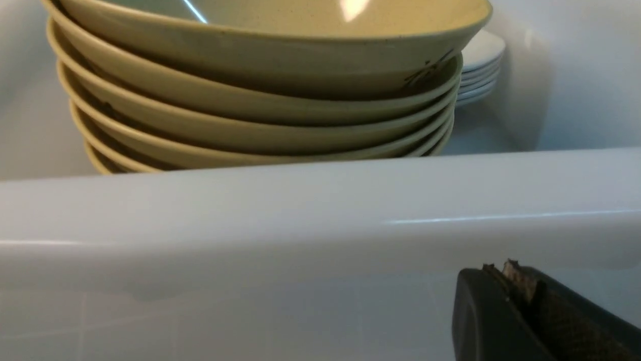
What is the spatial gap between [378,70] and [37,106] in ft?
0.68

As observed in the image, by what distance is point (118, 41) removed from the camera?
16.8 cm

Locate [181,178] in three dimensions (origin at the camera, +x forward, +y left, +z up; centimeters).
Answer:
(12.5, 3.8, 0.1)

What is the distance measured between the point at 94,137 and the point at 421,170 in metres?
0.16

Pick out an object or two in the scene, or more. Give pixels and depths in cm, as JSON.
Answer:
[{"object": "bowls", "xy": [271, 63], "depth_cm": 16.1}]

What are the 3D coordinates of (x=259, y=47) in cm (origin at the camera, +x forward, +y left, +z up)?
(15.5, 2.0, 4.4)

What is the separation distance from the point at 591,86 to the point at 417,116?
17.0cm

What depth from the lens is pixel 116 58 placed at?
0.556 ft

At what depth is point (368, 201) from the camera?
12.0 centimetres

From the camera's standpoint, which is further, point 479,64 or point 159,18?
point 479,64

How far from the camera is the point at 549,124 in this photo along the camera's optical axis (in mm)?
346

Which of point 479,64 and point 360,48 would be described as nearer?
point 360,48

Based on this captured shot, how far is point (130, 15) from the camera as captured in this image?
0.510ft

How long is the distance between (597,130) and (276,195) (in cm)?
26.4

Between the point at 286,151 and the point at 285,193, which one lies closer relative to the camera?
the point at 285,193

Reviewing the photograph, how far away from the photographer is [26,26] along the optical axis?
268 millimetres

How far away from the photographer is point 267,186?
12.3cm

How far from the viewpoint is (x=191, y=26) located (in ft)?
0.49
